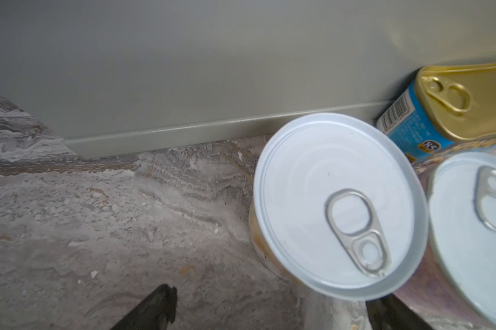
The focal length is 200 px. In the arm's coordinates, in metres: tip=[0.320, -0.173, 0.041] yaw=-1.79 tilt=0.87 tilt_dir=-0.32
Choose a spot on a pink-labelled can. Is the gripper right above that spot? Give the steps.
Pink-labelled can: pixel (494, 236)
Going straight down, the gripper lands at: (260, 288)
Gap right in the picture ≈ 0.100 m
Gap up in the picture ≈ 0.022 m
Picture right, in the arm's axes = (cos(yaw), sin(yaw)) = (cos(-1.79), sin(-1.79)) = (-0.217, -0.976)
Picture up, in the arm's axes = (-sin(yaw), cos(yaw)) = (0.976, -0.217)
Move = gap right · picture right + gap up · picture up = 0.100 · (-0.217, -0.976) + 0.022 · (0.976, -0.217) = (0.000, -0.102) m
New position = tip + move = (0.320, -0.173) + (0.000, -0.102) = (0.320, -0.275) m
Length of the move = √(0.000² + (-0.102)²) = 0.102 m
Lined up (within 0.02 m)? 0.102 ≥ 0.02, so no
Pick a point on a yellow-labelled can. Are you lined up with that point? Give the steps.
Yellow-labelled can: pixel (339, 203)
Going straight down, the gripper lands at: (260, 288)
Gap right in the picture ≈ 0.028 m
Gap up in the picture ≈ 0.034 m
Picture right, in the arm's axes = (cos(yaw), sin(yaw)) = (cos(-1.79), sin(-1.79)) = (-0.217, -0.976)
Picture up, in the arm's axes = (-sin(yaw), cos(yaw)) = (0.976, -0.217)
Move = gap right · picture right + gap up · picture up = 0.028 · (-0.217, -0.976) + 0.034 · (0.976, -0.217) = (0.027, -0.035) m
New position = tip + move = (0.320, -0.173) + (0.027, -0.035) = (0.347, -0.208) m
Length of the move = √(0.027² + (-0.035)²) = 0.044 m
Lined up (within 0.02 m)? 0.044 ≥ 0.02, so no
